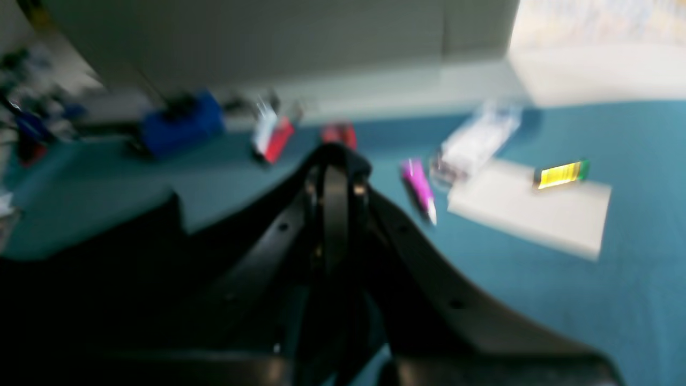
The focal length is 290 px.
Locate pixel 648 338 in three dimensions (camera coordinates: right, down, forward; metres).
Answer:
(0.234, 0.112, 0.221)

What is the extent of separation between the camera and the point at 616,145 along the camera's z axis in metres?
0.338

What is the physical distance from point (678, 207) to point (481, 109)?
221mm

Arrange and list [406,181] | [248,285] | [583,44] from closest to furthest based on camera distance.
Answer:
[248,285] → [406,181] → [583,44]

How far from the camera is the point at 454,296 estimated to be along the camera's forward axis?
0.059 meters

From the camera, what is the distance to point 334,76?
527 mm

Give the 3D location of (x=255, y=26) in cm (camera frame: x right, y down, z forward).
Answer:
(-14.4, -27.2, 47.5)

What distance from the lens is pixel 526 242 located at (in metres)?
0.282

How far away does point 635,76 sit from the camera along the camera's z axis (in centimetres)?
41.0

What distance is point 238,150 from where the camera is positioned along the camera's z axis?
43.3cm

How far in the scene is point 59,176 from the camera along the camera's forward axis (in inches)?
18.06

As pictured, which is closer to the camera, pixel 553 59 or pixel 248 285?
pixel 248 285

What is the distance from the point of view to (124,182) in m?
0.428

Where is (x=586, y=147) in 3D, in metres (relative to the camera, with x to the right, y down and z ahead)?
(0.285, -0.054, 0.343)

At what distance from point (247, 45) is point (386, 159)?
32.7cm

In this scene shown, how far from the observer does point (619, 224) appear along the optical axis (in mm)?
280

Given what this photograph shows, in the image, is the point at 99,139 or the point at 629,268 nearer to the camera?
the point at 629,268

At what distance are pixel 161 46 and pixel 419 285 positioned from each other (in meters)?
0.614

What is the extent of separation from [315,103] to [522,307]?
1.285 feet

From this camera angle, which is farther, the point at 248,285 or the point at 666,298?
the point at 666,298

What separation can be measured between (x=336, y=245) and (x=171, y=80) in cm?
60.4

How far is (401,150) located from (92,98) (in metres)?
0.610

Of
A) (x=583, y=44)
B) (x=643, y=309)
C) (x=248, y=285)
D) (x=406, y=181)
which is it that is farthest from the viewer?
(x=583, y=44)
